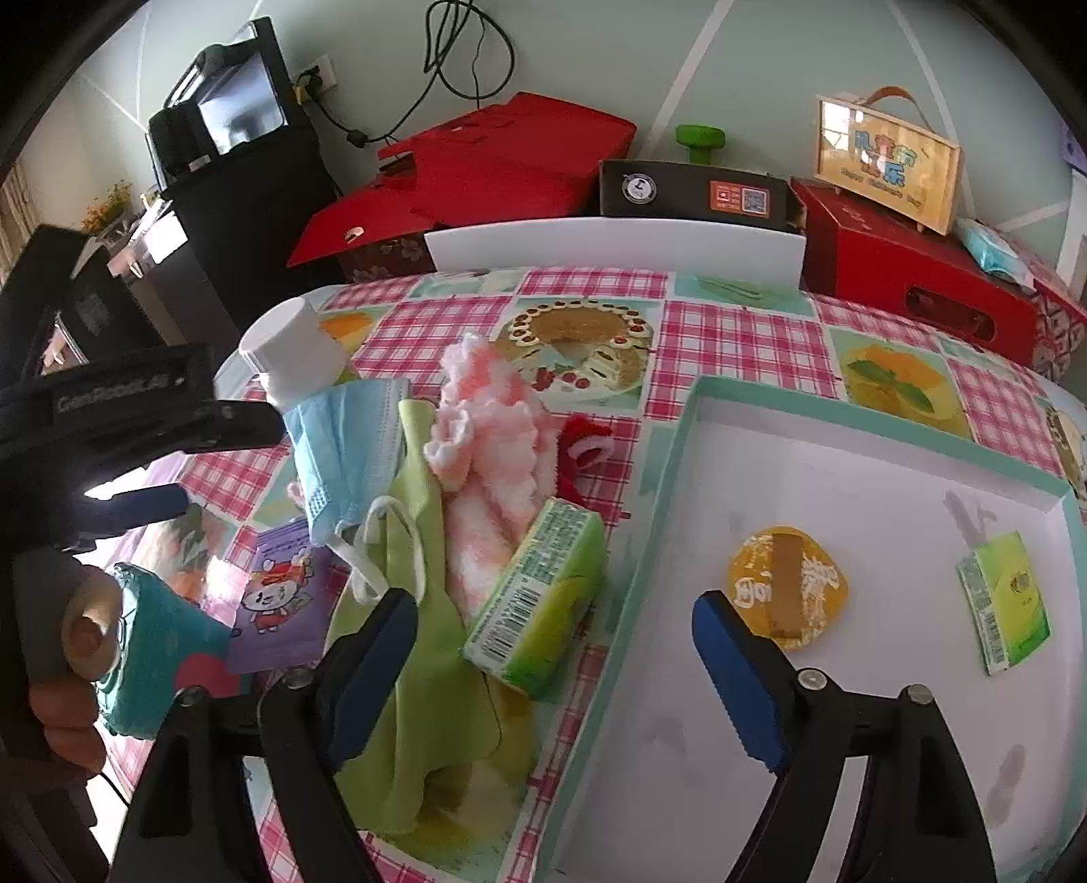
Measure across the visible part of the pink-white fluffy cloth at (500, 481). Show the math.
Real size ≈ 4.9 cm
Endpoints: (434, 474), (556, 487)
Size in the image = √((556 − 434)² + (487 − 474)²) = 123 px
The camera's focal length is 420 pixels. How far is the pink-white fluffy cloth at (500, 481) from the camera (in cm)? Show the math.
Depth = focal length × real size / size in the image = 420 × 4.9 / 123 = 16.7 cm
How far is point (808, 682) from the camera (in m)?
0.065
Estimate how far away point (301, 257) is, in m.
0.496
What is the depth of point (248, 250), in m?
0.469
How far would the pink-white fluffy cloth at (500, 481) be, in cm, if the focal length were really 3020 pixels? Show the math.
Depth = focal length × real size / size in the image = 3020 × 4.9 / 123 = 120.3 cm
